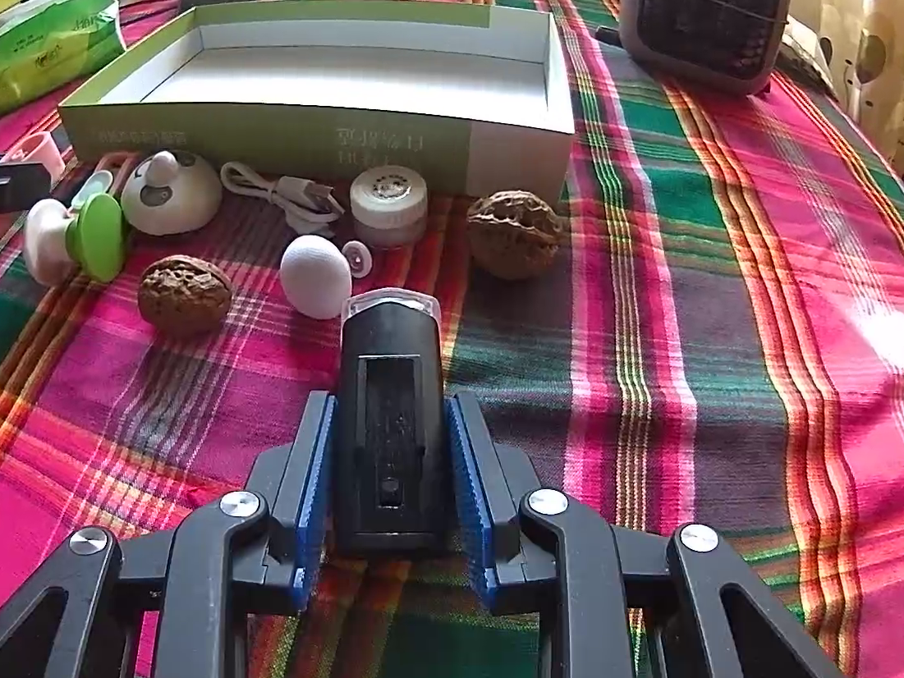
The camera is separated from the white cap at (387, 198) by 17.1 centimeters.
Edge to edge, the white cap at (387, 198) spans 2.6 centimeters.
